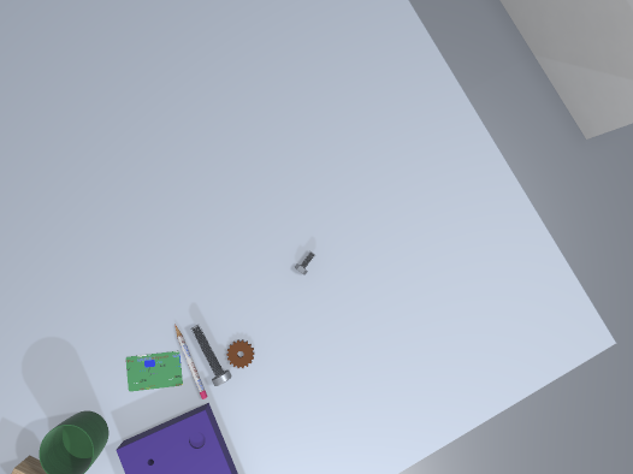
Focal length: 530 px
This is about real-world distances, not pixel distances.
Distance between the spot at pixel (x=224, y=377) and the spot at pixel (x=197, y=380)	4.9 centimetres
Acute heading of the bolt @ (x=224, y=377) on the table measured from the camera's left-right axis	61 deg
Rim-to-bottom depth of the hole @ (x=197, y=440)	0.5 centimetres
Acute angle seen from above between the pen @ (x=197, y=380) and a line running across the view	67 deg
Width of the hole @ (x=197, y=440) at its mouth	2.5 centimetres
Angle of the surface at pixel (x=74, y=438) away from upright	90 deg
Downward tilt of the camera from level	86 deg
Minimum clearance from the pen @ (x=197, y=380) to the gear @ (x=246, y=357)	5.1 centimetres
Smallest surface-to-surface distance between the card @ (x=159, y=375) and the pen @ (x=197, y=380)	0.7 centimetres
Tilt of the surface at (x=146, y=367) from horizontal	0 deg
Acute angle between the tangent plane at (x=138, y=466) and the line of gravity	90 deg
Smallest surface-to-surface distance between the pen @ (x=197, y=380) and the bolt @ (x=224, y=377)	1.9 centimetres
